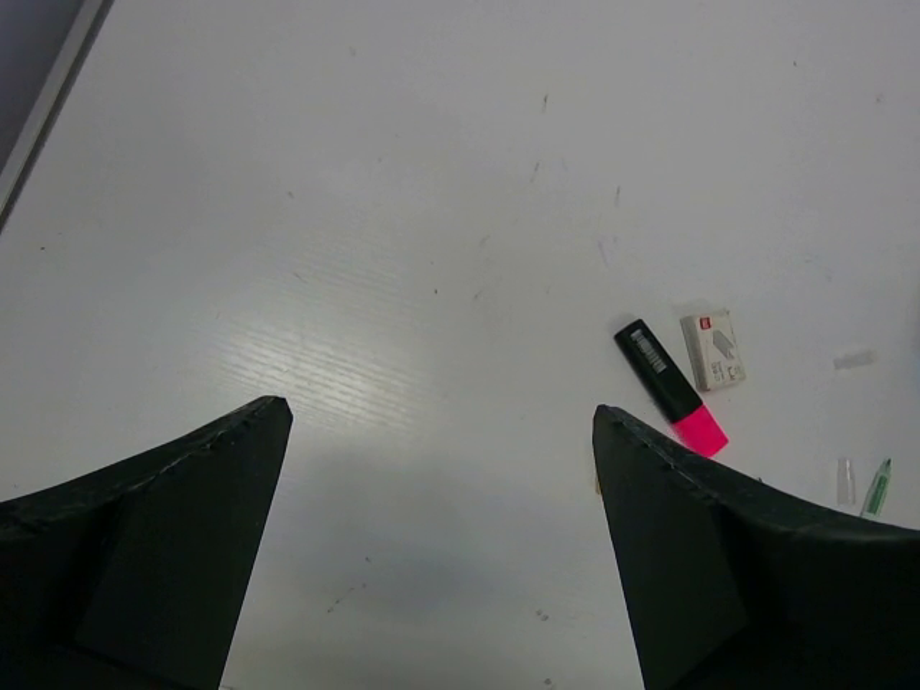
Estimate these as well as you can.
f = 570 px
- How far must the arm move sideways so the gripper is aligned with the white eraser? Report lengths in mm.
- Right by 183 millimetres.
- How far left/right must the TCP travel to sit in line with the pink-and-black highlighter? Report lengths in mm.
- Right by 136 millimetres.
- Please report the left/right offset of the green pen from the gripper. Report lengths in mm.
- Right by 316 millimetres.
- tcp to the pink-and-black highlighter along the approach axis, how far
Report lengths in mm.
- About 155 millimetres.
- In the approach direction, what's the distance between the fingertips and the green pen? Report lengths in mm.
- About 103 millimetres.
